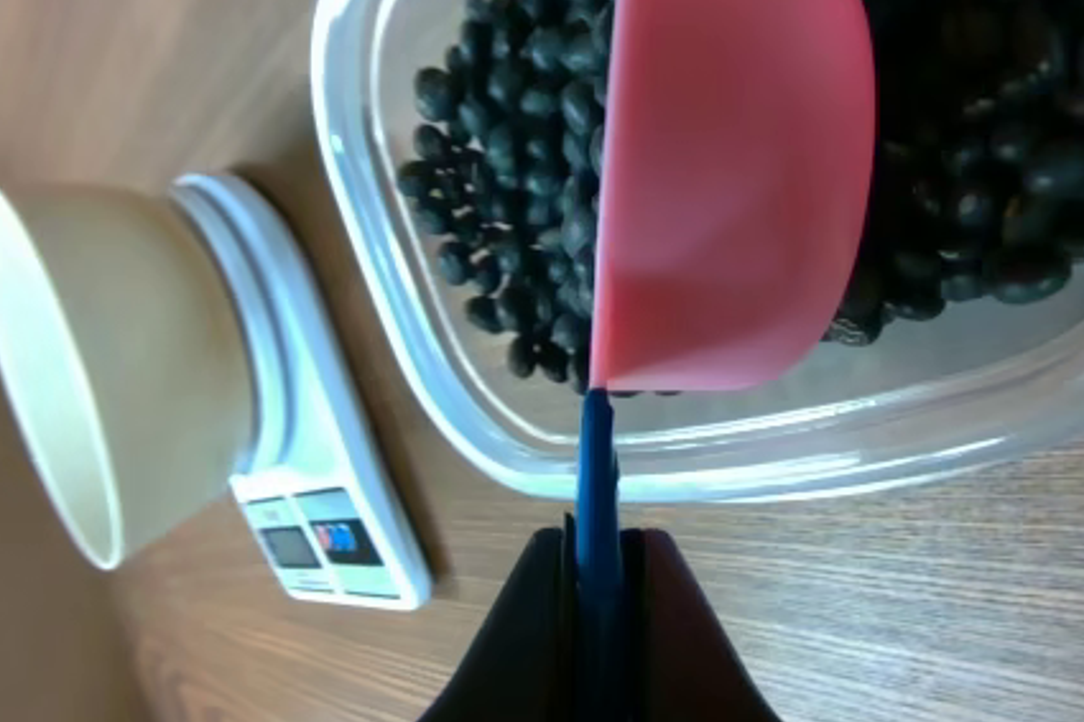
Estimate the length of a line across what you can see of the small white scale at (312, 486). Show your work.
True size ≈ 21.1 cm
Edges: (192, 177), (358, 602)
Size in pixels = √((358 - 192)² + (602 - 177)²) = 456 px
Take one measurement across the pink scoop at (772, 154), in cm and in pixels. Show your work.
True size ≈ 3.5 cm
Edges: (604, 143), (871, 162)
Size in pixels = √((871 - 604)² + (162 - 143)²) = 268 px
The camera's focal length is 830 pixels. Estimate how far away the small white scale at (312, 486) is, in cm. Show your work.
Depth = focal length × true size / size in pixels = 830 × 21.1 / 456 = 38.4 cm
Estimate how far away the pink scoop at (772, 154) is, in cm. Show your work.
Depth = focal length × true size / size in pixels = 830 × 3.5 / 268 = 10.8 cm
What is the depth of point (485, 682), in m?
0.060
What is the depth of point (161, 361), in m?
0.302
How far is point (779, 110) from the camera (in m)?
0.103
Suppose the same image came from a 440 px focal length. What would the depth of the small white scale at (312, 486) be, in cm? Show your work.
Depth = focal length × true size / size in pixels = 440 × 21.1 / 456 = 20.4 cm
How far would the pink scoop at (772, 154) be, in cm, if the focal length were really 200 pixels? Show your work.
Depth = focal length × true size / size in pixels = 200 × 3.5 / 268 = 2.6 cm
